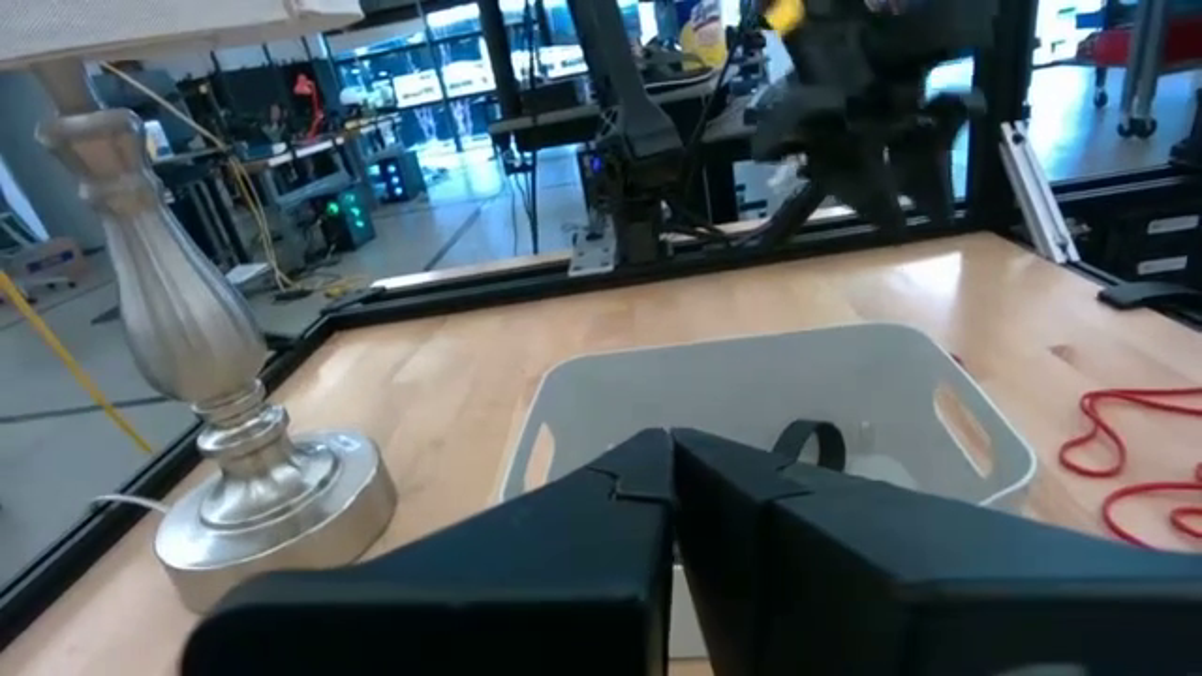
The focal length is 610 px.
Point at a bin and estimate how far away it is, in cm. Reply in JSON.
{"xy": [752, 404], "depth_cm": 33.6}
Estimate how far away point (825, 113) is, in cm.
35.0
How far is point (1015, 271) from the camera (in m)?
0.53
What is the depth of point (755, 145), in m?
0.39
